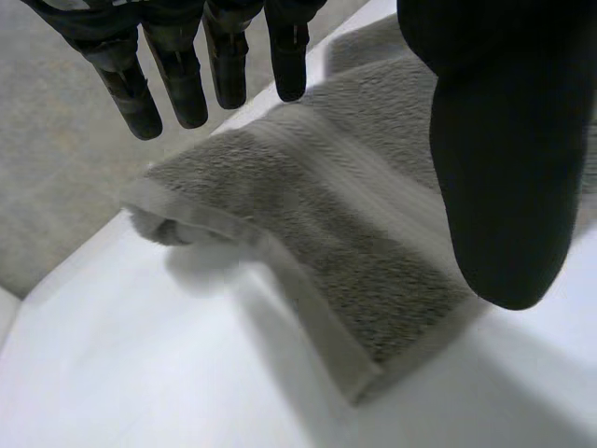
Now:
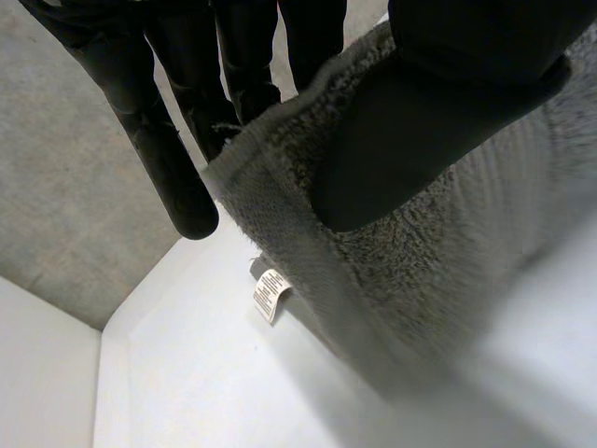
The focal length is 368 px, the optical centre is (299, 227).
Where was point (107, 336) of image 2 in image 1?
[25, 306]
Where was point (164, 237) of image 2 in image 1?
[100, 212]
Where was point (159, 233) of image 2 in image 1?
[95, 208]
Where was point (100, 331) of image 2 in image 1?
[20, 300]
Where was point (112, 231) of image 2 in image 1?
[44, 199]
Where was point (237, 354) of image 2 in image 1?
[113, 339]
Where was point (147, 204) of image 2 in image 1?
[85, 176]
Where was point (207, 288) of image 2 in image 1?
[117, 269]
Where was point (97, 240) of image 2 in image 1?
[26, 206]
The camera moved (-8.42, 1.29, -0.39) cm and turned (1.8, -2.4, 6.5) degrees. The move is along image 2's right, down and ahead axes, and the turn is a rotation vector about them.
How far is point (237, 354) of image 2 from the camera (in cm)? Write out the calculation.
In image 1: (113, 339)
Lens distortion: small
Corrected for the turn = (113, 339) rotated by (-1.8, 2.4, -6.5) degrees = (144, 369)
Parallax in x = 144 - 237 = -93 px
Pixels from centre = 144 - 299 = -155 px
Depth = (focal length * move right - pixels from centre * move ahead) / parallax = (368 * (-8.42) - (-155) * (-0.39)) / (-93) = (-3098.56 - 60.45) / (-93) = -3159.01 / (-93) = 34.0 cm
